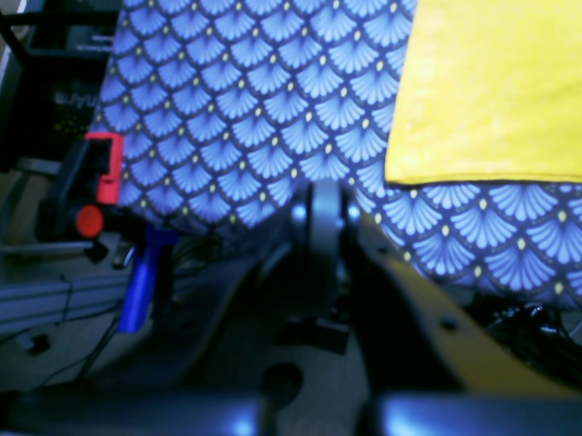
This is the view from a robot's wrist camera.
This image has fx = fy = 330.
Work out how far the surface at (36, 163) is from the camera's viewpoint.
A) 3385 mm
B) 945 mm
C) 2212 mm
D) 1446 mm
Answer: B
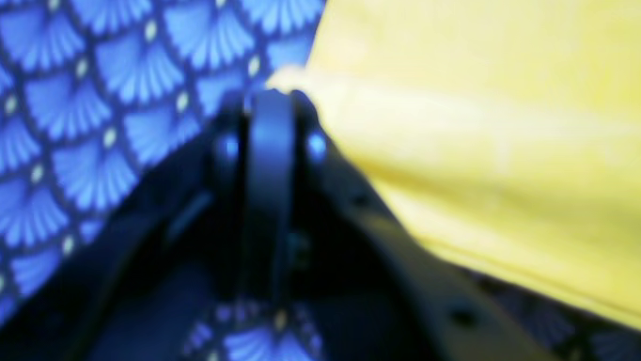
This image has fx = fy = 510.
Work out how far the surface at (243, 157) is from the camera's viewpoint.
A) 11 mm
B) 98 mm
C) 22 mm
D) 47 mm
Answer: B
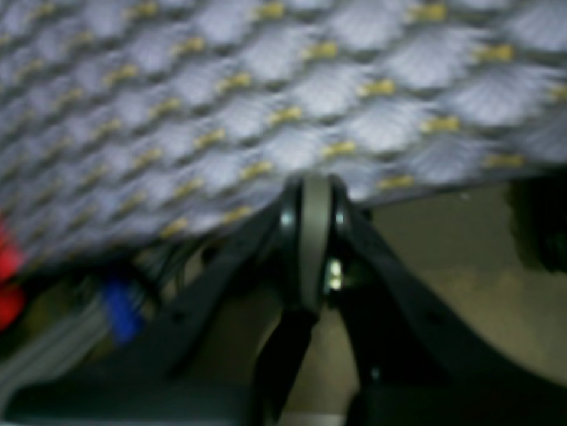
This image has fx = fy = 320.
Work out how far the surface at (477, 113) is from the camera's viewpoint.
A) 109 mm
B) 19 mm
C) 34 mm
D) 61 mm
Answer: A
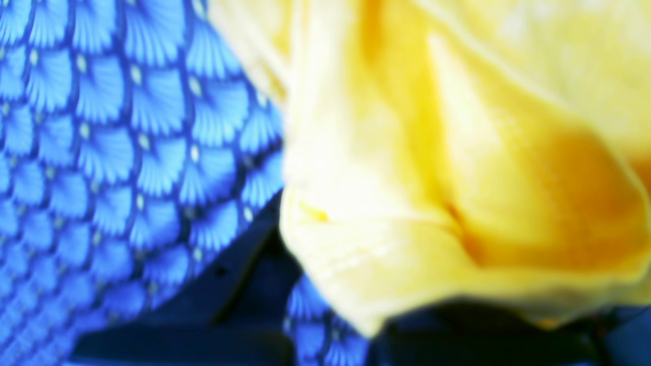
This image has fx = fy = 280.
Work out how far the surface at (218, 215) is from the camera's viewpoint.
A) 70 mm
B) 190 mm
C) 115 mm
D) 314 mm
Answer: C
